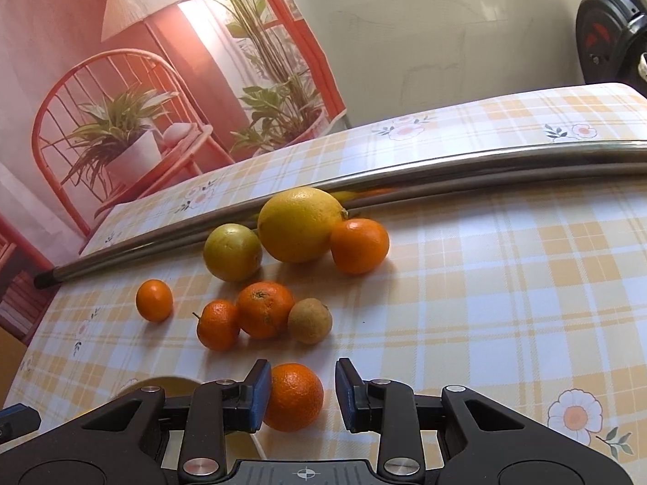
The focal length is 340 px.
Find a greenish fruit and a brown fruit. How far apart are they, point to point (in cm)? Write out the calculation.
Greenish fruit: pixel (233, 253), depth ≈ 25.0 cm
Brown fruit: pixel (310, 320), depth ≈ 19.8 cm
Difference across the image ≈ 7.1 cm
Depth difference = 25.0 − 19.8 = 5.2 cm
Total distance = √(difference across the image² + depth difference²) = √(7.1² + 5.2²) = 8.8 cm
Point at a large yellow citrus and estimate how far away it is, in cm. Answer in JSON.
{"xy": [300, 226], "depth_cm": 22.4}
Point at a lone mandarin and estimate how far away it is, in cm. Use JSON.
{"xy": [154, 301], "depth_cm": 27.7}
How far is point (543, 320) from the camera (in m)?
0.15
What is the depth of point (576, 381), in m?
0.12
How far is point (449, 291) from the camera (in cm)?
18.8
